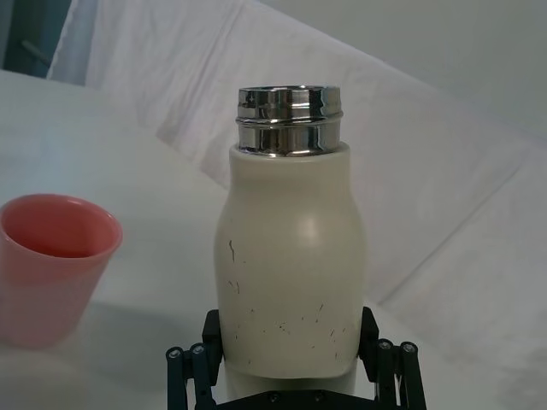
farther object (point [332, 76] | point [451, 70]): Point [451, 70]
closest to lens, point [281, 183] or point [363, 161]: Point [281, 183]
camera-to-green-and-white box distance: No green-and-white box in this image
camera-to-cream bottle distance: 122 mm
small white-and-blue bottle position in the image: Can't see any small white-and-blue bottle
